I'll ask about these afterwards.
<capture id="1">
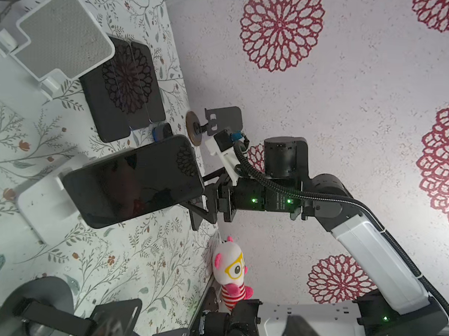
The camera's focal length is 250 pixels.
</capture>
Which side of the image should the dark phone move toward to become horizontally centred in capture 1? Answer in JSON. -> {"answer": "right"}
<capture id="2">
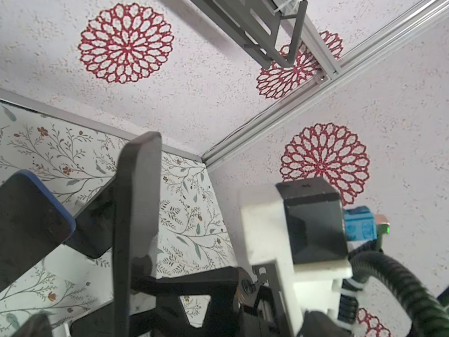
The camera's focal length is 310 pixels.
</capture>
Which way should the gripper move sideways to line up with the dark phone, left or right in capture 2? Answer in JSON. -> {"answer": "left"}
